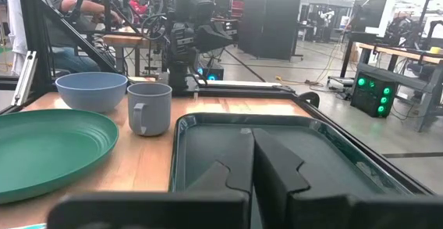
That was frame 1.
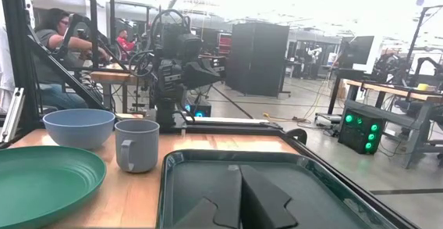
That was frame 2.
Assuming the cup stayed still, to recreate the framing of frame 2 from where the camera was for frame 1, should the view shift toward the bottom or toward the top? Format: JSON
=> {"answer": "toward the top"}
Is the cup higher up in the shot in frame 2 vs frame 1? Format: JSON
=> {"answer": "no"}
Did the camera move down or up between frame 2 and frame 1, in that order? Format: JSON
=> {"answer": "down"}
